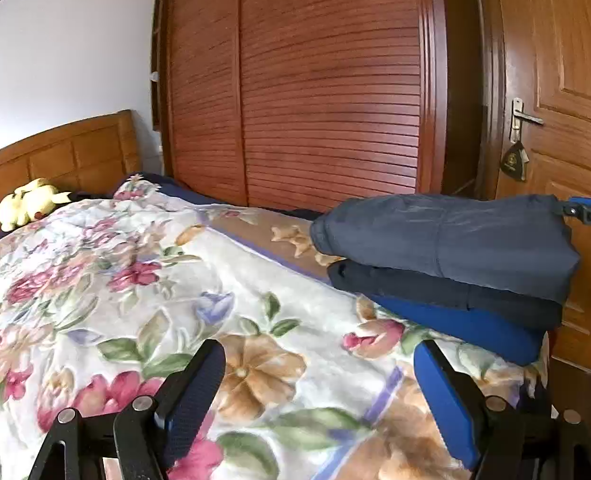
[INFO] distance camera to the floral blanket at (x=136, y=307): 19.6 inches
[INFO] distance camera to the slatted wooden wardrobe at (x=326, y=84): 28.0 inches
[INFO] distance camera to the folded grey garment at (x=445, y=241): 12.7 inches
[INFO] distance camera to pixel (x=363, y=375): 12.9 inches
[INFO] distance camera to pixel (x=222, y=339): 16.3 inches
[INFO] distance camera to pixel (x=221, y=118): 42.0 inches
